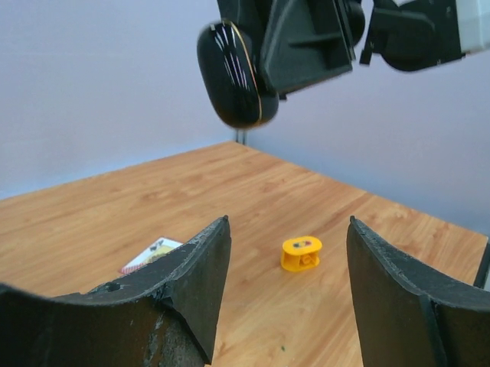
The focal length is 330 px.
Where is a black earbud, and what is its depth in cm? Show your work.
Position in the image: (243, 99)
Edges: (219, 22), (252, 127)
Apparent size = √((252 − 219)² + (127 − 22)²) = 110 px
True size ≈ 5.1 cm
Depth = focal length × true size / apparent size = 330 × 5.1 / 110 = 15.3 cm
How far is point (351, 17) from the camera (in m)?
0.261
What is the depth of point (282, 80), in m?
0.170
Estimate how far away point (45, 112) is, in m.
0.594
